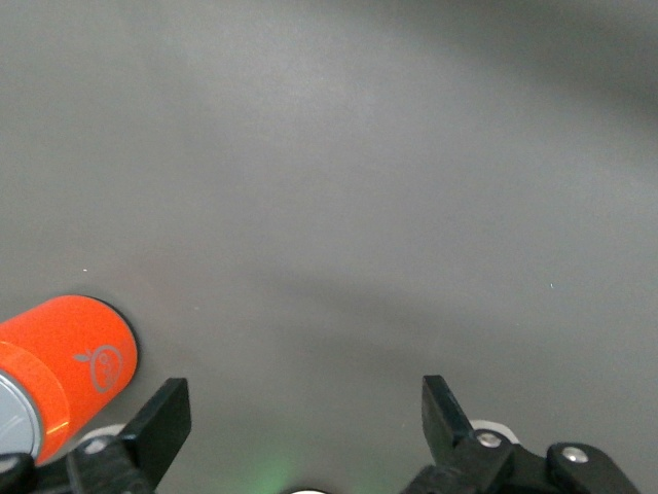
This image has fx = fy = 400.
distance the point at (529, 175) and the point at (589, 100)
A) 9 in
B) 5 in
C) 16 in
B

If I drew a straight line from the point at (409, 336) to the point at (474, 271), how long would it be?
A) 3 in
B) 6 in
B

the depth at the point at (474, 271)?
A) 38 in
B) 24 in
B

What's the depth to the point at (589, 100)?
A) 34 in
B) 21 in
B

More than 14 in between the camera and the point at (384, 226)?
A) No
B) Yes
B

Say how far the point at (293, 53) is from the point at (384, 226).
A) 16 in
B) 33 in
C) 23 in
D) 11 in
D

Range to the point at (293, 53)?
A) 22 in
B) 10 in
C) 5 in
A

